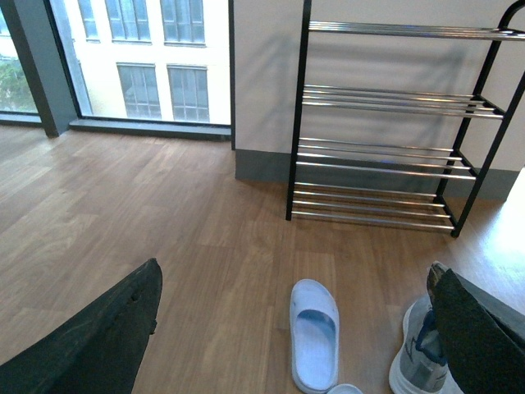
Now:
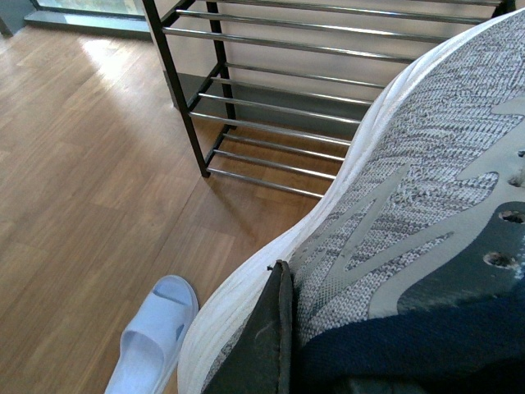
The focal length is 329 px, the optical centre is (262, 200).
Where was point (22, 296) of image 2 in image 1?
out of view
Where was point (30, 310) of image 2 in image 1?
out of view
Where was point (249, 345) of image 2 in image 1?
on the gripper
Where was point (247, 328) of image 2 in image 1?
on the gripper
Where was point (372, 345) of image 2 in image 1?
on the gripper
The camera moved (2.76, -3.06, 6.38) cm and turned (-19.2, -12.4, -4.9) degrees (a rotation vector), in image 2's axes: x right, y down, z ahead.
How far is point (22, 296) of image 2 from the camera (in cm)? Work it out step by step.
Match in image 1: out of view, so can't triangulate
Estimated depth ~ 71.6 cm
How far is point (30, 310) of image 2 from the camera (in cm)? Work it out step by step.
Match in image 1: out of view, so can't triangulate
Estimated depth ~ 69.7 cm
